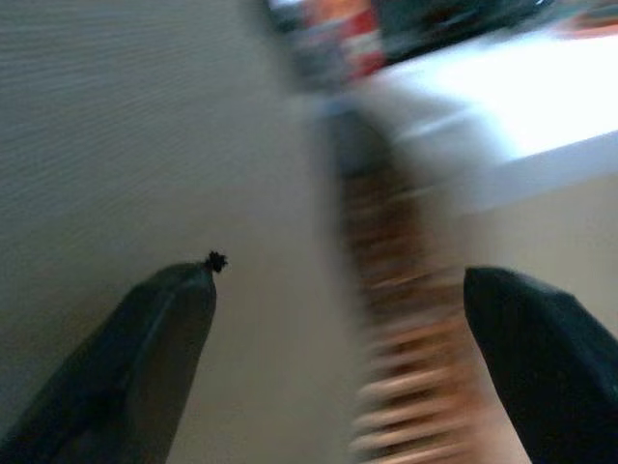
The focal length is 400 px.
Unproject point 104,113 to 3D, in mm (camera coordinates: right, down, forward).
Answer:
(-58, -33, 109)

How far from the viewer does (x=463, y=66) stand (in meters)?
0.86

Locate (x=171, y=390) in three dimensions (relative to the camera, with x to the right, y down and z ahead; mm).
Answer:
(-29, 32, 80)

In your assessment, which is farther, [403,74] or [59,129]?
[403,74]

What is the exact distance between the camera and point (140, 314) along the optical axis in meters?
0.07

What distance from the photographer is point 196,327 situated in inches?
3.54

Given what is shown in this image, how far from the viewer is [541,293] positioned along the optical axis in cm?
7.5

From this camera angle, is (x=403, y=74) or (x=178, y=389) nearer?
(x=178, y=389)

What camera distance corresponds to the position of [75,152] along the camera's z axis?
9.9 cm

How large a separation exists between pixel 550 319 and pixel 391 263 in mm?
767

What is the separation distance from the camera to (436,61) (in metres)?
0.88

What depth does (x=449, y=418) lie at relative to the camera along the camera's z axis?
0.86 metres

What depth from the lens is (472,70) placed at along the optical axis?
2.742ft

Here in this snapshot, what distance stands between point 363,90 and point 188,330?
0.85 meters

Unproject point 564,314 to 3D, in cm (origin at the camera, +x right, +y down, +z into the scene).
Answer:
(4.4, 1.5, 6.9)

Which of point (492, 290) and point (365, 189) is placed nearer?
point (492, 290)

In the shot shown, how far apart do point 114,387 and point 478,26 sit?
106.4 centimetres

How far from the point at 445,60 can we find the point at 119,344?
970mm

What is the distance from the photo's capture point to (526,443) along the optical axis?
0.247ft

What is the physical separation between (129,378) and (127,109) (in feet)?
0.28

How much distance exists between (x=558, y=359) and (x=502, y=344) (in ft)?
0.06
